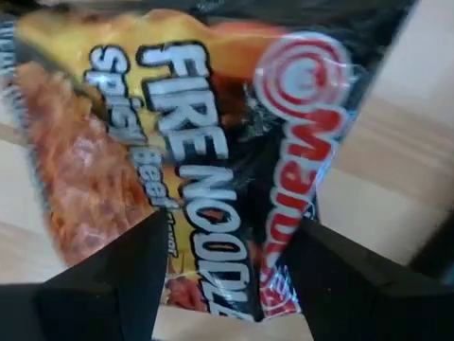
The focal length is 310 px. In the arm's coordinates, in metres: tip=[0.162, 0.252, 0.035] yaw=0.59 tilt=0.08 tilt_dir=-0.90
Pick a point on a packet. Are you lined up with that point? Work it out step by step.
Packet: pixel (185, 107)
Going straight down, the gripper lands at: (229, 223)
Error right in the picture ~ -0.014 m
Error up in the picture ~ 0.044 m
Picture right, in the arm's axes = (cos(yaw), sin(yaw)) = (cos(0.59), sin(0.59)) = (0.831, 0.556)
Picture up, in the arm's axes = (-sin(yaw), cos(yaw)) = (-0.556, 0.831)
Move = error right * picture right + error up * picture up = -0.014 * (0.831, 0.556) + 0.044 * (-0.556, 0.831) = (-0.036, 0.029) m
New position = tip + move = (0.162, 0.252) + (-0.036, 0.029) = (0.126, 0.281) m
Length of the move = sqrt((-0.036)**2 + 0.029**2) = 0.046 m
Lined up (within 0.02 m)? 0.046 >= 0.02, so no
